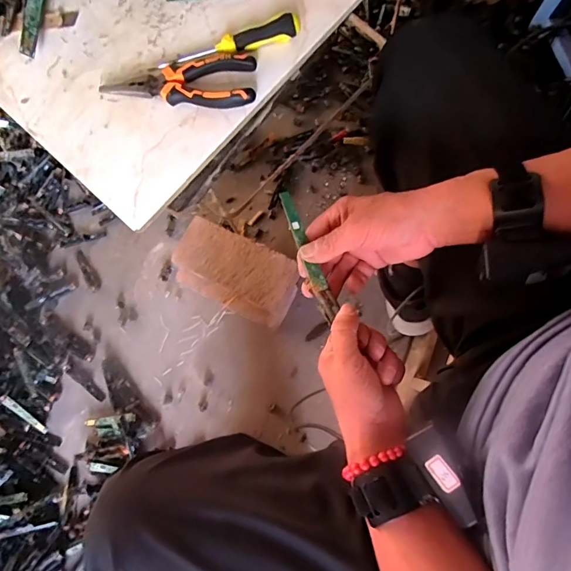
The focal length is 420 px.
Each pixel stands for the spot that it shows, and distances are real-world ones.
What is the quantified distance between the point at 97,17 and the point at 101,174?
18.4 cm

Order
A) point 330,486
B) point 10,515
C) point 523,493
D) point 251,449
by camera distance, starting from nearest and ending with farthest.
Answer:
point 523,493 < point 330,486 < point 251,449 < point 10,515

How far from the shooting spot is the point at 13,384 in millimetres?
809

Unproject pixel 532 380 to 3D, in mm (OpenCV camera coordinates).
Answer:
(173, 67, 296)

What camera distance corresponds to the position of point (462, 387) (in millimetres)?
404

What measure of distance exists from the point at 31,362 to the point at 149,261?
29.4 centimetres

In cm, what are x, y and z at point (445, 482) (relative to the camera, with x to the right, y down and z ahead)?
(11.2, 13.8, 29.6)

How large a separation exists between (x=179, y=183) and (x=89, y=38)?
0.198 meters

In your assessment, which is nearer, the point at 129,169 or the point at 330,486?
the point at 330,486

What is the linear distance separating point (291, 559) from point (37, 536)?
656 mm

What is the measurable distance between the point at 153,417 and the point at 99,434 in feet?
0.329

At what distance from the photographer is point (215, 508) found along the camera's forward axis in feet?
1.067

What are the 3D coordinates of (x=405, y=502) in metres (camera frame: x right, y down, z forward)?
(0.086, 0.155, 0.302)

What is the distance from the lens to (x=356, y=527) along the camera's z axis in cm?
33.3

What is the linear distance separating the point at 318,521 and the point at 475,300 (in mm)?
238

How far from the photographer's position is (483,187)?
0.341m

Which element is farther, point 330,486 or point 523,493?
point 330,486

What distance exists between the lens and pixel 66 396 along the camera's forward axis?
2.657 feet

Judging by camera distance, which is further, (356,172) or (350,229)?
(356,172)

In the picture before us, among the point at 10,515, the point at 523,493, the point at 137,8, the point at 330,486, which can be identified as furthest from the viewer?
the point at 10,515

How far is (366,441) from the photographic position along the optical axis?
32.9 centimetres

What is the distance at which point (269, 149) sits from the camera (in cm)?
87.5

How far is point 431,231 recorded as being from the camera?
365 millimetres
